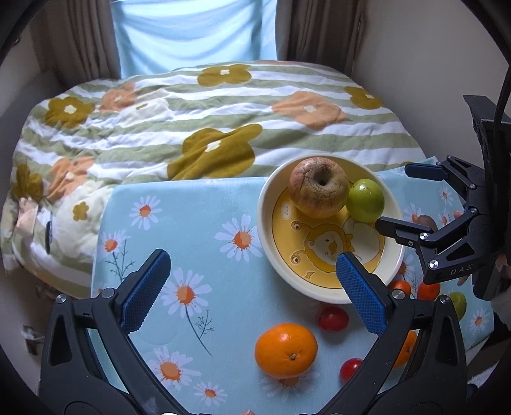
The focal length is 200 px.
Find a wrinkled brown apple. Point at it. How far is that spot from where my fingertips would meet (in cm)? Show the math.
Where the fingertips would meet: pixel (254, 246), depth ~ 13.1 cm
Wrinkled brown apple: pixel (318, 188), depth ~ 20.0 cm
Forward = object depth - fingertip depth = 20.0 - 13.1 = 6.9 cm
Right of the fingertips ~ 6.8 cm
Down from the fingertips ~ -4.1 cm
Straight-line distance = sqrt(forward**2 + right**2 + down**2) = sqrt(6.9**2 + 6.8**2 + (-4.1)**2) = 10.5 cm
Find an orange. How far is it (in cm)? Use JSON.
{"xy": [286, 350], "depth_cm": 12.8}
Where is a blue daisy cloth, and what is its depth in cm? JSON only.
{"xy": [198, 230], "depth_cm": 23.9}
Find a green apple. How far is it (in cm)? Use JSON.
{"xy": [366, 199], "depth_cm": 20.7}
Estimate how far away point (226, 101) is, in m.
0.708
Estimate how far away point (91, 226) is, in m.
0.412
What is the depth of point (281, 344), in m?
0.132
